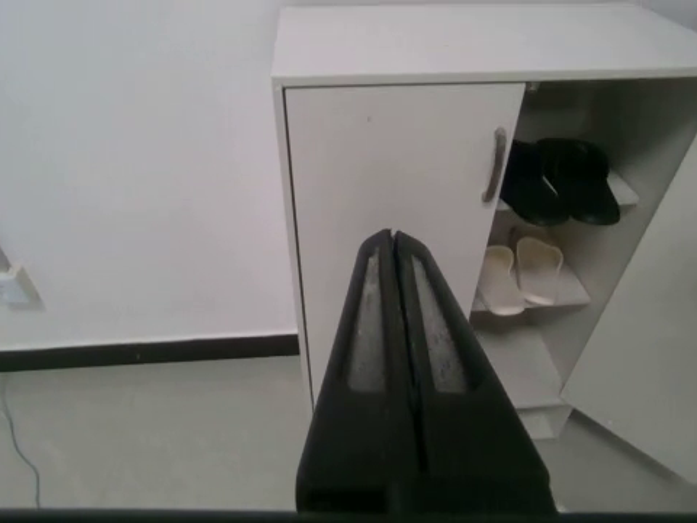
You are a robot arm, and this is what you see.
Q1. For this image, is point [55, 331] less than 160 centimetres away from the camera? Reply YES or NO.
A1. YES

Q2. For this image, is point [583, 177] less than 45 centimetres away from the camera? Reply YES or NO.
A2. NO

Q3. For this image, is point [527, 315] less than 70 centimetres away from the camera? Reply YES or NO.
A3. NO

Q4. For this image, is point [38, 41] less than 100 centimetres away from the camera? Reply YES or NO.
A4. YES

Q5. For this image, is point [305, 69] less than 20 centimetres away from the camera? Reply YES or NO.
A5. NO

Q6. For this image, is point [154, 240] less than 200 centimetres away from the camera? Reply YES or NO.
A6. YES

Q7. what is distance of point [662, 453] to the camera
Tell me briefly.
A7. Estimated at 91.9 centimetres.

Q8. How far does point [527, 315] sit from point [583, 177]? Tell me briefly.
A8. About 48.5 centimetres, straight-line.

